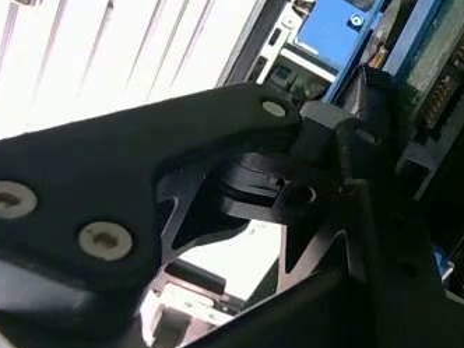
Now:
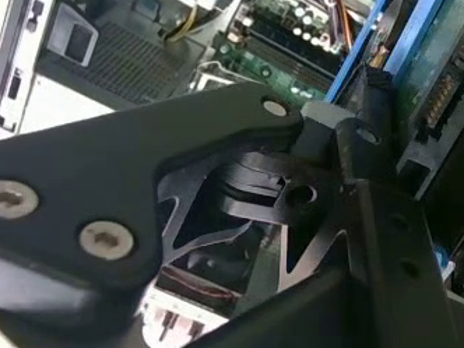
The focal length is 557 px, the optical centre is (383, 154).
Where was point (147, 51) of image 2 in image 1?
hidden
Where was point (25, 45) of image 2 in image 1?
hidden
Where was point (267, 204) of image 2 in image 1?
on the gripper
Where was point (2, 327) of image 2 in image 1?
on the gripper
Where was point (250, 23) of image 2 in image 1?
hidden
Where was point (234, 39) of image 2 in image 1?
hidden
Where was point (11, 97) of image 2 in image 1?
hidden
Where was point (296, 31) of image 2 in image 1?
hidden
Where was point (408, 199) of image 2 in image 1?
on the gripper
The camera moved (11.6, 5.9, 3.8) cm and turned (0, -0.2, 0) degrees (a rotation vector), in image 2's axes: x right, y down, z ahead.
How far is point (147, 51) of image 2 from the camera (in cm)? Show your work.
Match in image 1: hidden, so can't triangulate
Depth ≈ 46.7 cm
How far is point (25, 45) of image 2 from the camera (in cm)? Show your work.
Match in image 1: hidden, so can't triangulate
Depth ≈ 35.4 cm
